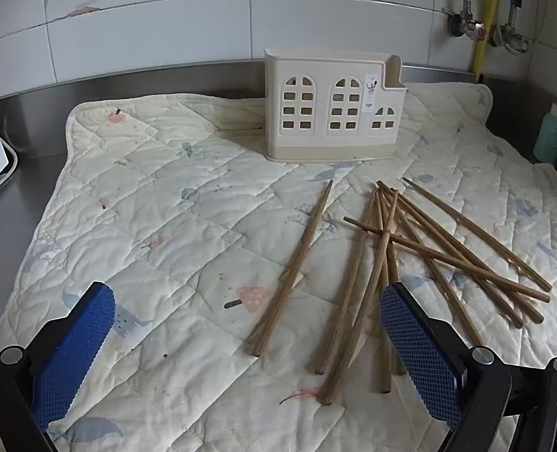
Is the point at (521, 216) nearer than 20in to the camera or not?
Yes.
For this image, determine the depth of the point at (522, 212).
359mm.
